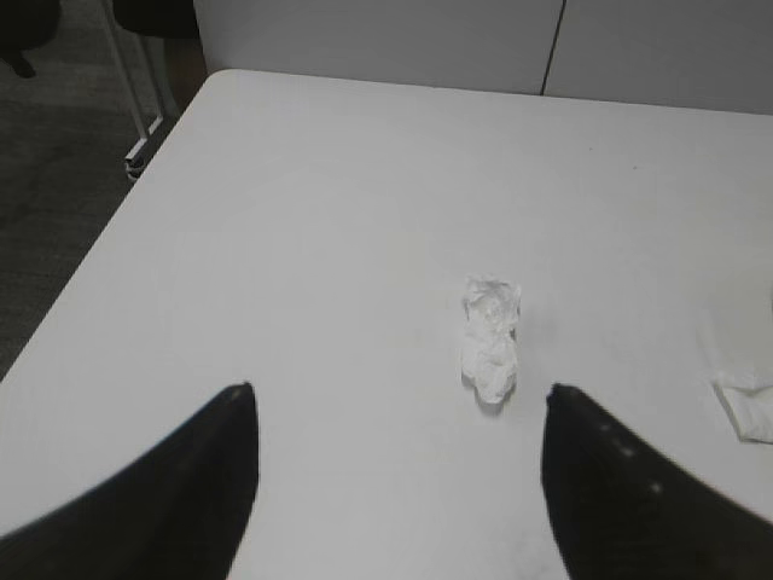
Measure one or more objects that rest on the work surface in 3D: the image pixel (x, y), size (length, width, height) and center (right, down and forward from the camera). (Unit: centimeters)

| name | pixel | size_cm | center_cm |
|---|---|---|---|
| crumpled white tissue | [489, 358] | [9.6, 4.0, 2.6] | [7.4, 3.8, 42.9] |

